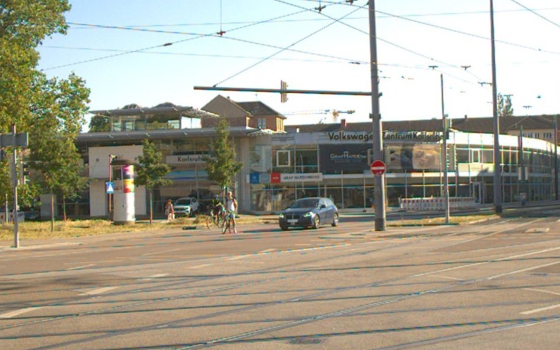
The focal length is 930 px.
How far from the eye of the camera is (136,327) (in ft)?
37.4

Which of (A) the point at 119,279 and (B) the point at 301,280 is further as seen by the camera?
(A) the point at 119,279

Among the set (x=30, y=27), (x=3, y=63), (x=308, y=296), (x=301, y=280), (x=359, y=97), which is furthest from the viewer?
(x=30, y=27)

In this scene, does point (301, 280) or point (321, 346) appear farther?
point (301, 280)

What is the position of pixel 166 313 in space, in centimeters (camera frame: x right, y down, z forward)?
(-154, 180, 1268)

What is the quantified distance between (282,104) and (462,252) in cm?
1684

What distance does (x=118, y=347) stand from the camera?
9987mm

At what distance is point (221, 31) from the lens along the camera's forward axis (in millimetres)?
23842

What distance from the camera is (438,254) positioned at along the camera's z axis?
2340cm

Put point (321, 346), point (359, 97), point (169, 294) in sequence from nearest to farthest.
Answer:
1. point (321, 346)
2. point (169, 294)
3. point (359, 97)

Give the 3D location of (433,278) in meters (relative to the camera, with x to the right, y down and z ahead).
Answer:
(2.74, 1.77, 16.70)

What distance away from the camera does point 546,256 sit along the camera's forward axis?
69.8ft

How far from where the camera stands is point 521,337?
975 centimetres

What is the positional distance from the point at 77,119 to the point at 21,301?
49690 mm

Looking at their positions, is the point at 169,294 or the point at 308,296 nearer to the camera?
the point at 308,296

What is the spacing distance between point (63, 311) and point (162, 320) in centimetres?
208

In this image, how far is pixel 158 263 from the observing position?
76.2 feet

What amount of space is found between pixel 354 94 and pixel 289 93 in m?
2.81

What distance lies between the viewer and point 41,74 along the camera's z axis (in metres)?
64.8

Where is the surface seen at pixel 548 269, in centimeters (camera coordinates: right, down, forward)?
(517, 173, 1796)

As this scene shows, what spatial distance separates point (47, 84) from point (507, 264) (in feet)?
161

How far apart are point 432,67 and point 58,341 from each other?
80.3ft

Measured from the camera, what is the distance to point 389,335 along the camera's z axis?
1012 cm
